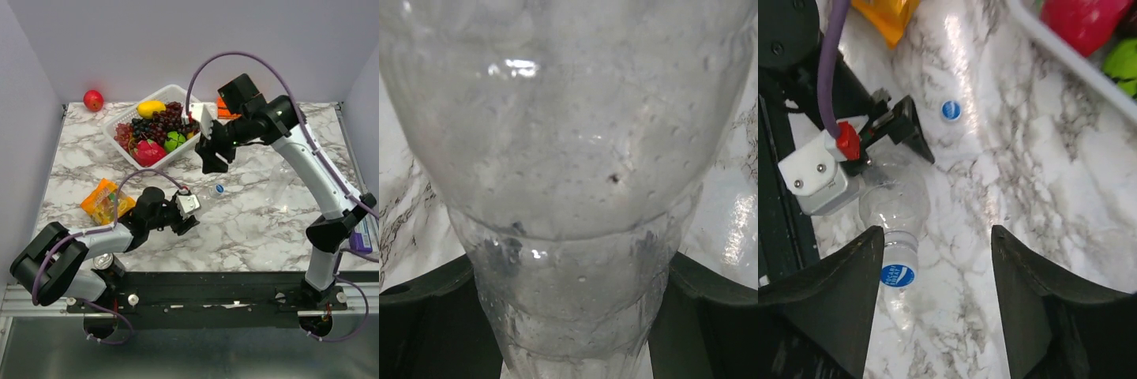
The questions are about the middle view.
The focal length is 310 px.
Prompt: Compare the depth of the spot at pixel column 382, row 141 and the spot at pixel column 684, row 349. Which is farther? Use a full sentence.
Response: Between the spot at pixel column 684, row 349 and the spot at pixel column 382, row 141, the one that lies farther from the camera is the spot at pixel column 382, row 141.

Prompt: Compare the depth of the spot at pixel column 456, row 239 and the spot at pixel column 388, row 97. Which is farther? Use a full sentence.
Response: Between the spot at pixel column 388, row 97 and the spot at pixel column 456, row 239, the one that lies farther from the camera is the spot at pixel column 388, row 97.

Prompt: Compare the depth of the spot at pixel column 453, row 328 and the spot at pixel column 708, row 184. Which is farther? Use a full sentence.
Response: Between the spot at pixel column 708, row 184 and the spot at pixel column 453, row 328, the one that lies farther from the camera is the spot at pixel column 708, row 184.

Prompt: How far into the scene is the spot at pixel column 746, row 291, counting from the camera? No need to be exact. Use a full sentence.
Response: The distance from the camera to the spot at pixel column 746, row 291 is 7 centimeters.

